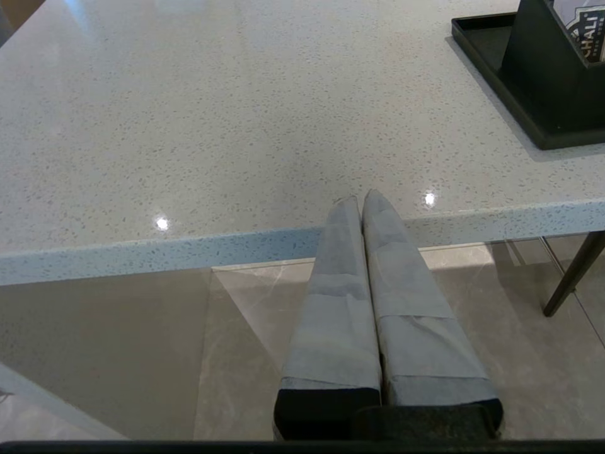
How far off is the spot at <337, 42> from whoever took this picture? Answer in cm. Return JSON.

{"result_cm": 52.2}

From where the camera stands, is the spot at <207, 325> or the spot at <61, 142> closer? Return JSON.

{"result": "spot at <61, 142>"}

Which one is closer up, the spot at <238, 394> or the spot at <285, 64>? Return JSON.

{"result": "spot at <285, 64>"}

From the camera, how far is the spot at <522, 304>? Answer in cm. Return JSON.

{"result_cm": 120.5}

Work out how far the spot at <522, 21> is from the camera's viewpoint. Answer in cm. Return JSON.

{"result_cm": 38.6}

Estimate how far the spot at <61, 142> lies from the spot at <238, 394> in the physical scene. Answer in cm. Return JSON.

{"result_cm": 92.0}

